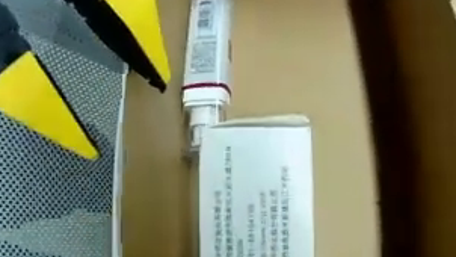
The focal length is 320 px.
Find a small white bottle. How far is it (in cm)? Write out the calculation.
Location: (206, 88)
Endpoints: (184, 71), (230, 71)
Size in the image = 230 - 184 = 46 px
Actual size: about 2.9 cm
Depth = focal length * actual size / size in the image = 320 * 2.9 / 46 = 20.2 cm
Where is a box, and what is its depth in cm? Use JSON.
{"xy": [414, 43], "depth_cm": 16.0}
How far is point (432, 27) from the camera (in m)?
0.137
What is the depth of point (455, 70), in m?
0.125
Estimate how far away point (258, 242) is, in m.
0.076
